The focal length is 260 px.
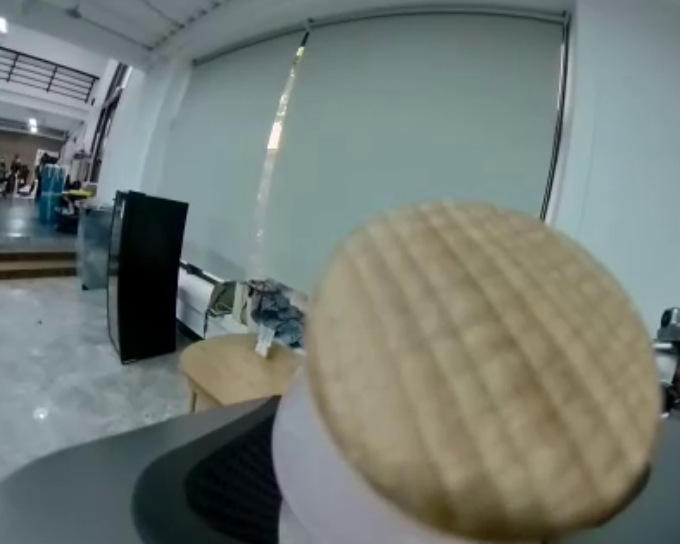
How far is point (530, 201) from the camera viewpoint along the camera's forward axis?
956 millimetres

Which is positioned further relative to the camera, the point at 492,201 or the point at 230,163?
the point at 230,163

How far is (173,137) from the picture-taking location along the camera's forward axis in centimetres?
268.8

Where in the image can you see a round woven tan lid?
(478, 370)

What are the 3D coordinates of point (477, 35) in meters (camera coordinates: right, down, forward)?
(0.694, -1.356, 1.018)

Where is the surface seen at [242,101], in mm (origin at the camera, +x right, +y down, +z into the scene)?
(-894, -1442, 2020)

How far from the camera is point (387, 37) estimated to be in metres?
1.311

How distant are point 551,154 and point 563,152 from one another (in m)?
0.058

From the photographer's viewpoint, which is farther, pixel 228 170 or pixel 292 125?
pixel 228 170

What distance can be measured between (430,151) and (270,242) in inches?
47.23

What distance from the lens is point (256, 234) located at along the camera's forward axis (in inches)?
74.79

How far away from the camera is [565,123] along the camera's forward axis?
834 millimetres

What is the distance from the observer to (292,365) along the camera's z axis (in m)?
1.199

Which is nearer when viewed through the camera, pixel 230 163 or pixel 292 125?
pixel 292 125

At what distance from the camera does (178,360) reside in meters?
1.757

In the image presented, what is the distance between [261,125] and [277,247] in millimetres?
979

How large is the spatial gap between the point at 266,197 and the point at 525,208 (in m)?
1.630

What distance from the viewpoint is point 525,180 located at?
96.4 cm
